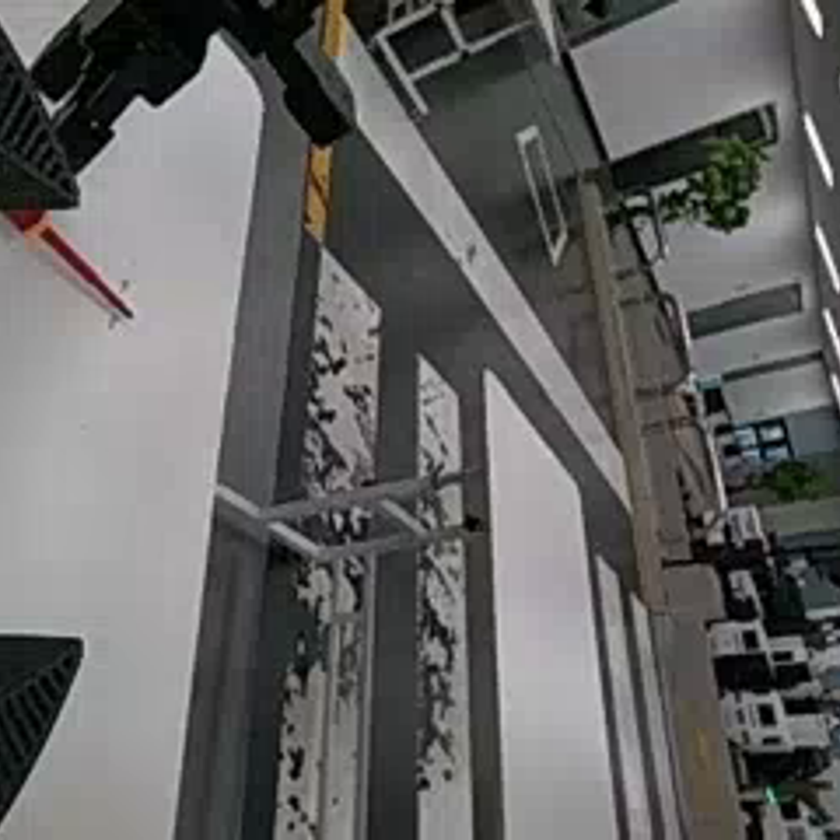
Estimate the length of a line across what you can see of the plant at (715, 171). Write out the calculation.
True size ~ 86.8 cm
Edges: (700, 221), (726, 138)
Size in the image = sqrt((726 - 700)**2 + (221 - 138)**2) = 87 px
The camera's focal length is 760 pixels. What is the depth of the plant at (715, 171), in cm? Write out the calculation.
Distance = focal length * true size / size in the image = 760 * 86.8 / 87 = 758.3 cm
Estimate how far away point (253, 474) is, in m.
1.971
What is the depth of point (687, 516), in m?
7.563
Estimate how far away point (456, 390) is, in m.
3.425
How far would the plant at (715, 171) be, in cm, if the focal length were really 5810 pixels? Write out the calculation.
Distance = focal length * true size / size in the image = 5810 * 86.8 / 87 = 5796.6 cm
